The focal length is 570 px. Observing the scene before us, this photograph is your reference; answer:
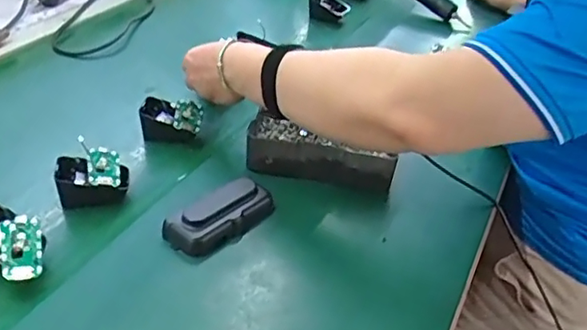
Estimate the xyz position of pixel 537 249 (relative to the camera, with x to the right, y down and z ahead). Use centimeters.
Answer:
(30.0, 10.4, 69.8)

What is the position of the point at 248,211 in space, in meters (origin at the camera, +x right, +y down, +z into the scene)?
(-0.043, 0.044, 0.536)

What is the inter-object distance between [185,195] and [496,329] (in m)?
0.475

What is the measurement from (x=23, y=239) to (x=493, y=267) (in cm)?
54.3

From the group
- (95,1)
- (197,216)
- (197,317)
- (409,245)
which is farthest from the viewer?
(95,1)

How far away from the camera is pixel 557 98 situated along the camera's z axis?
48.2cm

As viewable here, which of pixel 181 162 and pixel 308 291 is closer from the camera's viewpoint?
pixel 308 291

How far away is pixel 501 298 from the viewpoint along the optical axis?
0.732m

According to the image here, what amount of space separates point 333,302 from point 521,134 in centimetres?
22.3

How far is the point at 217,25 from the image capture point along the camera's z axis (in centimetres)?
135.4

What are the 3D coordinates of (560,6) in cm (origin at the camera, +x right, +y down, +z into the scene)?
(22.9, -13.6, 48.6)

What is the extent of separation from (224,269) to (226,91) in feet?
0.726

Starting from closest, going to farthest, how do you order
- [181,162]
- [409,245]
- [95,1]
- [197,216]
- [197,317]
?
[197,317] → [197,216] → [409,245] → [181,162] → [95,1]

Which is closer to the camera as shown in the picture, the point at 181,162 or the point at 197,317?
the point at 197,317

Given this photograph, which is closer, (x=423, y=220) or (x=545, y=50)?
(x=545, y=50)

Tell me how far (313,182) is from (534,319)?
0.363 m

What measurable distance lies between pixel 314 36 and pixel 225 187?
0.543m

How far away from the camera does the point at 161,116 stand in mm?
659

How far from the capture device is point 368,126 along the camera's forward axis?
1.651 ft

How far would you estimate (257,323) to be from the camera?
0.461 meters

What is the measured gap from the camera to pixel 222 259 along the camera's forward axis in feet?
1.672

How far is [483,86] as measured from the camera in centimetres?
48.3

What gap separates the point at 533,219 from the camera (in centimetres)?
67.9
